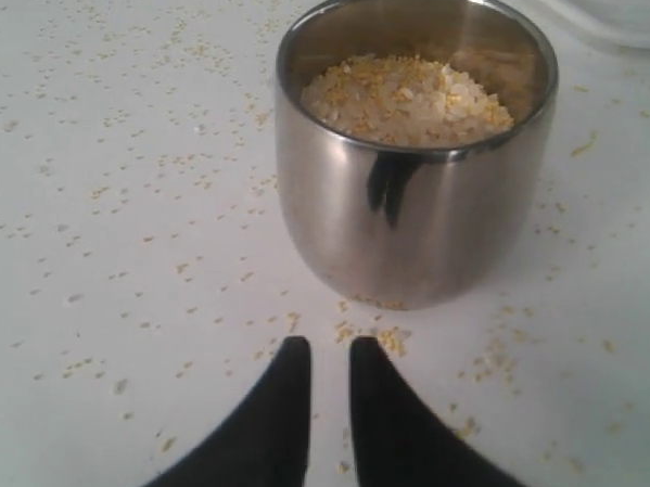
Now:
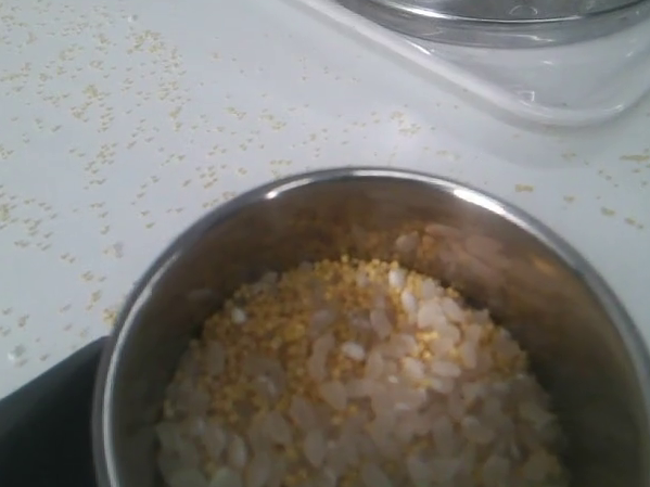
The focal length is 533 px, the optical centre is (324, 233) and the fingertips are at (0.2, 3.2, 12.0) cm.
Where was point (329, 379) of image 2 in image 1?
[389, 100]
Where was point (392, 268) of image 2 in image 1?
[445, 66]
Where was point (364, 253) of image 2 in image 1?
[430, 57]
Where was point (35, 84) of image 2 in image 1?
out of view
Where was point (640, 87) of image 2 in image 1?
out of view
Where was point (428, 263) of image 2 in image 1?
[470, 69]
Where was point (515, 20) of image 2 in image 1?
out of view
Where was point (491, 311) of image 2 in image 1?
[499, 97]
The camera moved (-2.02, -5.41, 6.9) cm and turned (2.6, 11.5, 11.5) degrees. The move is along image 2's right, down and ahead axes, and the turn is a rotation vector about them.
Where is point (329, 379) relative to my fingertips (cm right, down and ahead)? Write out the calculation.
Match in image 1: (389, 100)
Lens distortion: small
With the camera's turn undone = (389, 100) rotated by (-2.6, -11.5, -11.5) degrees = (257, 126)
Parallax in y = 126 - 379 = -253 px
Pixels from centre = 126 - 233 = -107 px
Depth = (focal length * move down - pixels from centre * move ahead) / parallax = (533 * (-5.41) - (-107) * 6.9) / (-253) = (-2883.53 - (-738.3)) / (-253) = -2145.23 / (-253) = 8.5 cm
Right of the camera = (x - centre x) * depth / focal length = (329 - 324) * 8.5 / 533 = 0.1 cm
Down from the camera = (y - centre y) * depth / focal length = (379 - 233) * 8.5 / 533 = 2.3 cm
Offset = (right, down, depth) - fingertips = (0.1, 2.3, 8.5) - (0.2, 3.2, 12.0) = (-0.1, -0.9, -3.5) cm
Would closing now pinch that exact spot? no
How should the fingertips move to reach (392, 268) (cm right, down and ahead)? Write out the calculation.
Match in image 1: (445, 66)
Lens distortion: small
With the camera's turn undone = (445, 66) rotated by (-2.6, -11.5, -11.5) degrees = (304, 85)
Parallax in y = 85 - 268 = -183 px
Pixels from centre = 85 - 233 = -148 px
Depth = (focal length * move down - pixels from centre * move ahead) / parallax = (533 * (-5.41) - (-148) * 6.9) / (-183) = (-2883.53 - (-1021.2)) / (-183) = -1862.33 / (-183) = 10.2 cm
Right of the camera = (x - centre x) * depth / focal length = (392 - 324) * 10.2 / 533 = 1.3 cm
Down from the camera = (y - centre y) * depth / focal length = (268 - 233) * 10.2 / 533 = 0.7 cm
Offset = (right, down, depth) - fingertips = (1.3, 0.7, 10.2) - (0.2, 3.2, 12.0) = (1.1, -2.5, -1.8) cm
Would closing now pinch that exact spot? no
